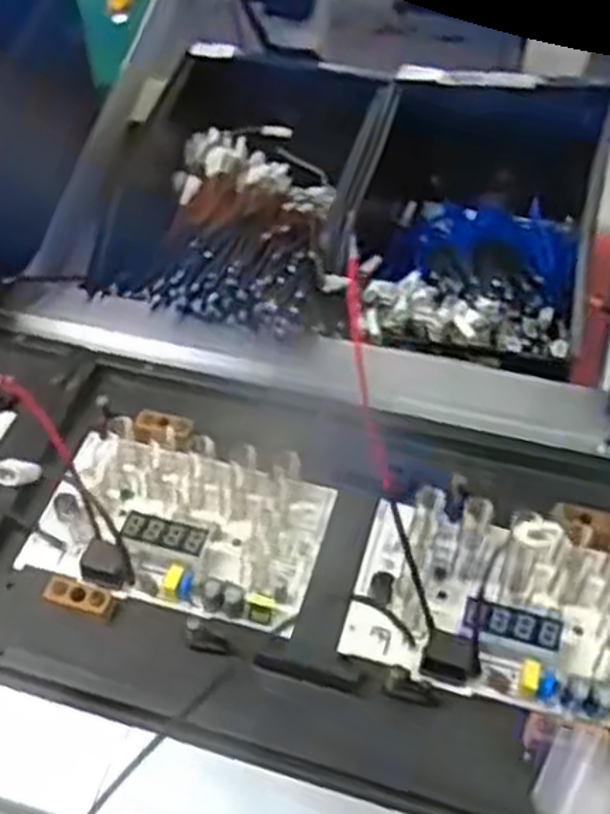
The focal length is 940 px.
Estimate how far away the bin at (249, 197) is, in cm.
65.0
